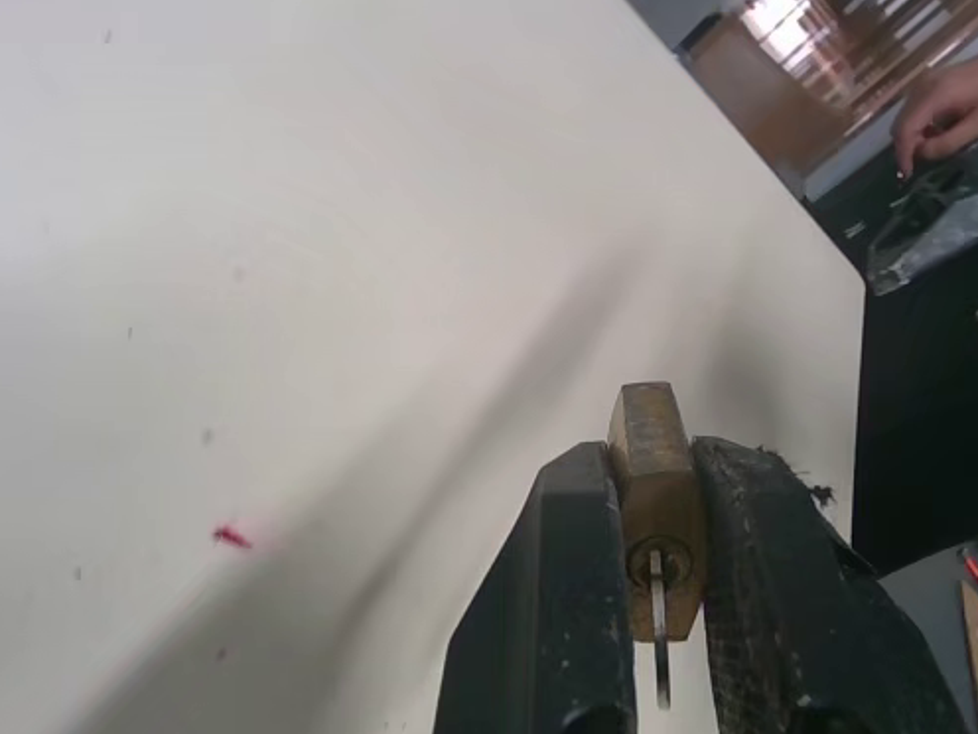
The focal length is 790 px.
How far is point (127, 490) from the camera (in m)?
0.136
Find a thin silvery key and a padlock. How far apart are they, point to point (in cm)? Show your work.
Thin silvery key: pixel (659, 644), depth ≈ 8.8 cm
Padlock: pixel (655, 492), depth ≈ 9.0 cm
Gap in the image plane ≈ 1.7 cm
Depth gap = 9.0 − 8.8 = 0.2 cm
Straight-line distance = √(gap in the image plane² + depth gap²) = √(1.7² + 0.2²) = 1.7 cm
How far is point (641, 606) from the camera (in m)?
0.091
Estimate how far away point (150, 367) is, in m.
0.150
